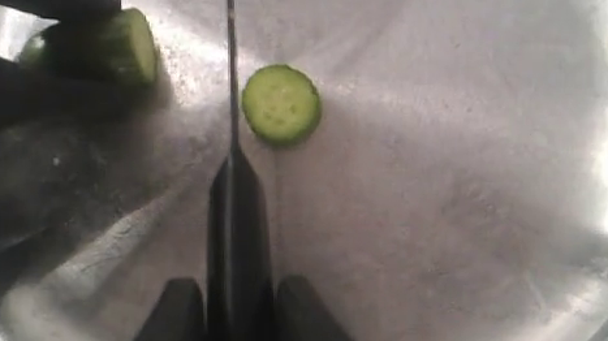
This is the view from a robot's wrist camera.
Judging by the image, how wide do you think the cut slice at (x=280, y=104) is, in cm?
2.7 centimeters
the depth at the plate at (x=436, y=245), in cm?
About 22.9 centimeters from the camera.
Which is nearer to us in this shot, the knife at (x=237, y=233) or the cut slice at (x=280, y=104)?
The knife.
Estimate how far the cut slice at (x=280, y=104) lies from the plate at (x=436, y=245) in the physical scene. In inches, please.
approx 2.9 inches
